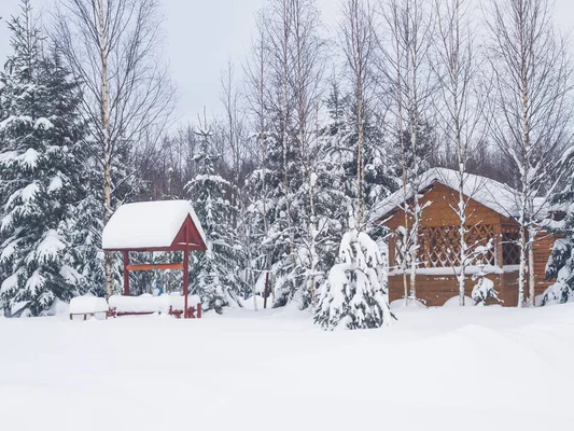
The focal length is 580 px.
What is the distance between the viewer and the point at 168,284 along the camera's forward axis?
31373mm

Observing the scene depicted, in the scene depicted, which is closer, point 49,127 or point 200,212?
point 49,127

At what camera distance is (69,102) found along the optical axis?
825 inches

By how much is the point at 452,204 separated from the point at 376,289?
9.54 metres

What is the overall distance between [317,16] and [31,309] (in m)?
12.8

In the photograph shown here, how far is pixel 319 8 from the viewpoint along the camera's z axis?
17909 mm

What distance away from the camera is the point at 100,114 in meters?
17.7

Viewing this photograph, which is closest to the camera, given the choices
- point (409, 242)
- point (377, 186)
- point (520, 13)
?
point (520, 13)

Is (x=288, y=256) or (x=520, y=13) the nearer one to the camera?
(x=520, y=13)

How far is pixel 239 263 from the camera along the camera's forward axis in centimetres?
2613

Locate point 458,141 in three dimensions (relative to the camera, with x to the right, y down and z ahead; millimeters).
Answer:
(4969, -2140, 16983)

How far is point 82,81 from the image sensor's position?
18279mm

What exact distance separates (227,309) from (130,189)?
5.95m

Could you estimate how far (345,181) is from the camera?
1976cm

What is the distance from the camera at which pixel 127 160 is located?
25403 millimetres

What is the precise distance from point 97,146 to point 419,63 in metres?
11.7

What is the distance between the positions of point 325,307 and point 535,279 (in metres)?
12.1

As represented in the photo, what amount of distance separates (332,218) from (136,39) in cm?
833

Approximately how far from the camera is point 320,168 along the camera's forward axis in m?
19.1

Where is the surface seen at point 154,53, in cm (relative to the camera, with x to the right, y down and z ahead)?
(-419, -513, 1850)

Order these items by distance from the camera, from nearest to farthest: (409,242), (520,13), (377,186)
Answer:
(520,13), (409,242), (377,186)

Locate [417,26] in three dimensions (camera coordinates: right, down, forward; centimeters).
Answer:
(410, -594, 1839)

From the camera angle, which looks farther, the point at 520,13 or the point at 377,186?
the point at 377,186
